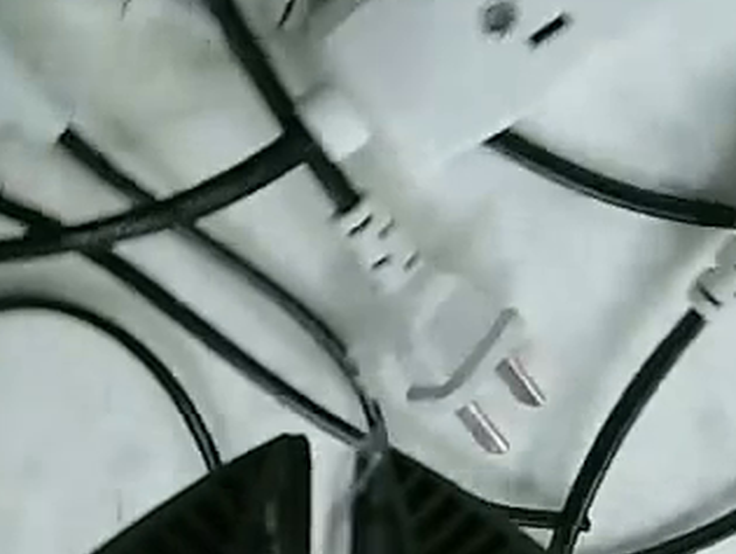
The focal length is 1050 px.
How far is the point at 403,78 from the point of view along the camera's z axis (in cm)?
17.0

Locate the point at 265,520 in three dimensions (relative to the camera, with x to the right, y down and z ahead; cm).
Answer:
(-1.2, 2.8, 12.1)

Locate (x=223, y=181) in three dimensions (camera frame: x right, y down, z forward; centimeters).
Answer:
(-2.4, -1.6, 17.9)

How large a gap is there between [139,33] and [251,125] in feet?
0.077

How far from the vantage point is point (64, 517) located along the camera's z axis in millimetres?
217

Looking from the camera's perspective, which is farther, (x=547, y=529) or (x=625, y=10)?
(x=547, y=529)

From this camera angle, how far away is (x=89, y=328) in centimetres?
20.1

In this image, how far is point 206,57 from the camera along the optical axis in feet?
0.596

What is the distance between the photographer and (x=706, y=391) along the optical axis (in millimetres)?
203

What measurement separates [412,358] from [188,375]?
0.144 ft

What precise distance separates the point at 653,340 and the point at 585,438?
0.024 metres

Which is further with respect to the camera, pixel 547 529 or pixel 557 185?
pixel 547 529

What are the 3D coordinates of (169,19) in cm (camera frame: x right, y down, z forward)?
(-3.3, -4.3, 18.0)

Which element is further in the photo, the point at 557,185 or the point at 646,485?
the point at 646,485

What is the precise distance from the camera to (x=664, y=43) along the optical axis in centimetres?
17.9

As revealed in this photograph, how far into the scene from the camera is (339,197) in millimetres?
185

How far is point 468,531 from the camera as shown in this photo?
0.116 meters

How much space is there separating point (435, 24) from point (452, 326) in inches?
2.31

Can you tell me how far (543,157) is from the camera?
18.3cm

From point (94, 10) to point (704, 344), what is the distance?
12.5cm
